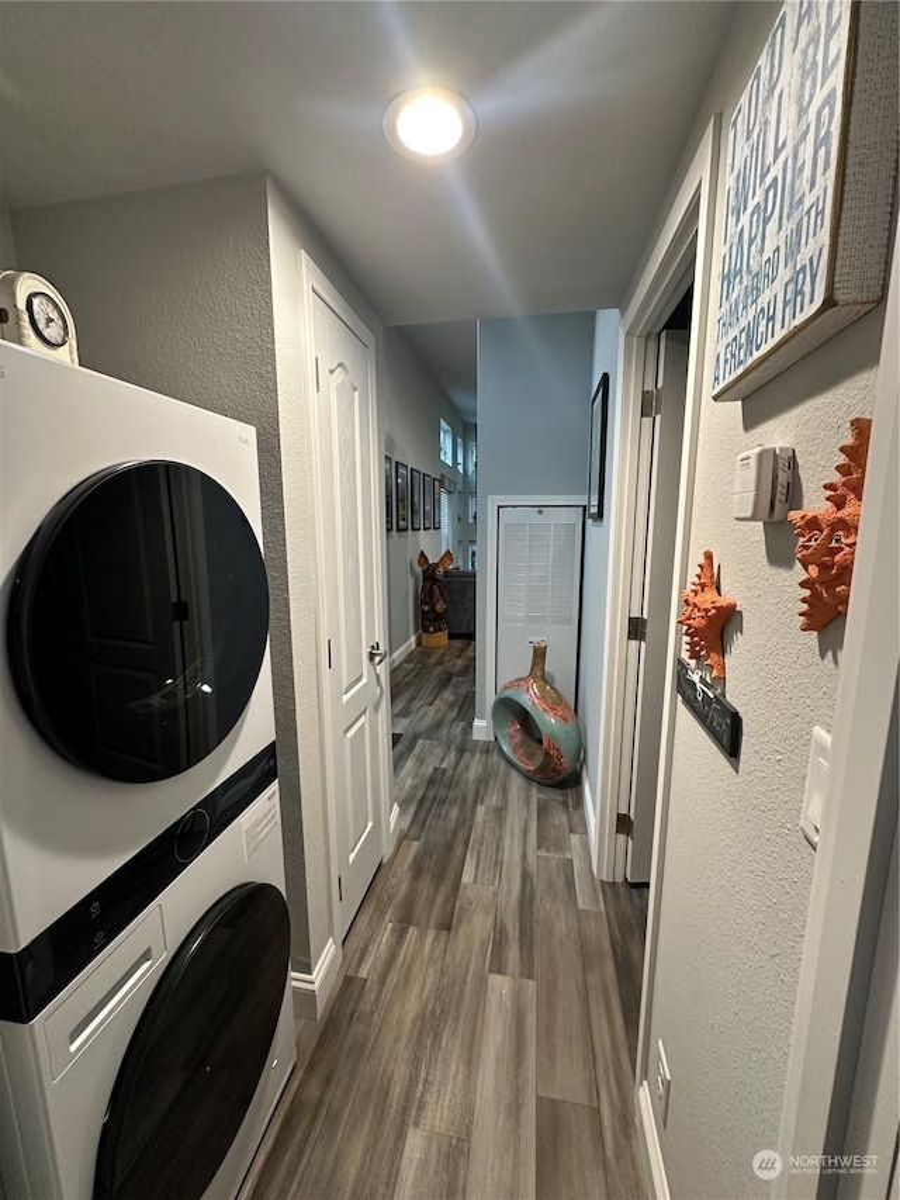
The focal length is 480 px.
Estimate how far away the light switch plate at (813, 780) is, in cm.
53.1
